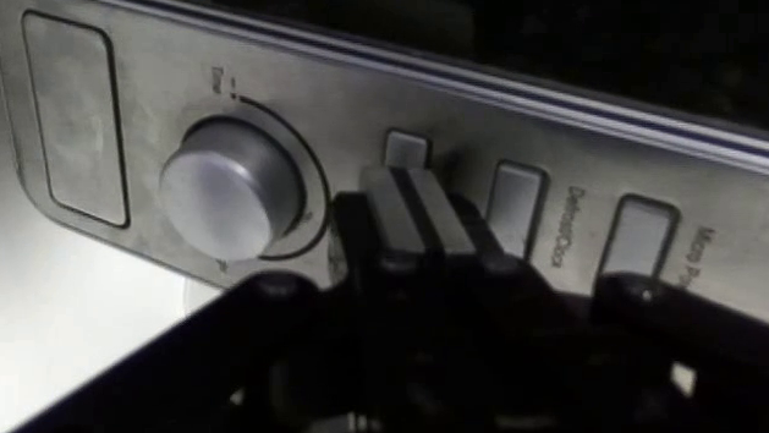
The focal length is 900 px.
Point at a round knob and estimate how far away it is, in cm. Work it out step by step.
Pixel: (230, 184)
Edges: (182, 143), (276, 237)
Size in pixels = √((276 - 182)² + (237 - 143)²) = 133 px
Actual size ≈ 2.8 cm
Depth = focal length × actual size / size in pixels = 900 × 2.8 / 133 = 18.9 cm
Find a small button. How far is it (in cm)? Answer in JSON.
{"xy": [518, 180], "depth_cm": 15.7}
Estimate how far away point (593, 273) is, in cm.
15.8
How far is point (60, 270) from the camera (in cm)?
28.7
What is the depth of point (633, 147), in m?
0.143
